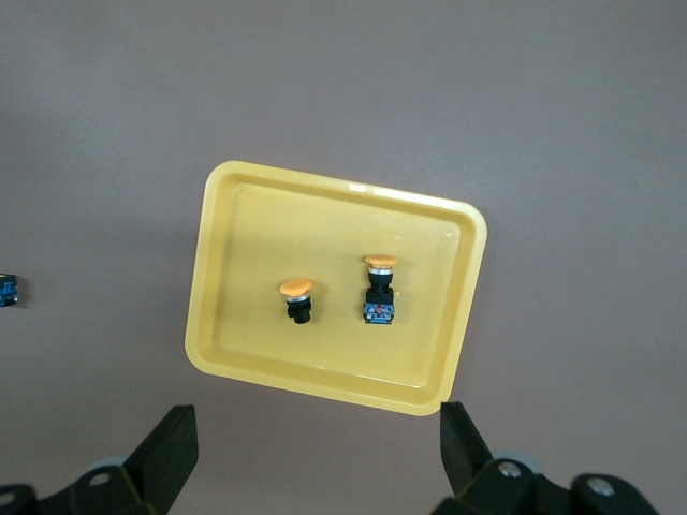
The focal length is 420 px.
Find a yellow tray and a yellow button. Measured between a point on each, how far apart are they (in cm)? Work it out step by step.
Yellow tray: pixel (275, 224), depth ≈ 51.6 cm
Yellow button: pixel (294, 287), depth ≈ 49.6 cm
Offset in the image plane ≈ 8.0 cm
Depth offset = 51.6 − 49.6 = 2.0 cm
Straight-line distance = √(offset in the image plane² + depth offset²) = √(8.0² + 2.0²) = 8.2 cm
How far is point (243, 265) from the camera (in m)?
0.525
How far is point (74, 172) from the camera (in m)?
0.523
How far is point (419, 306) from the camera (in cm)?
51.7
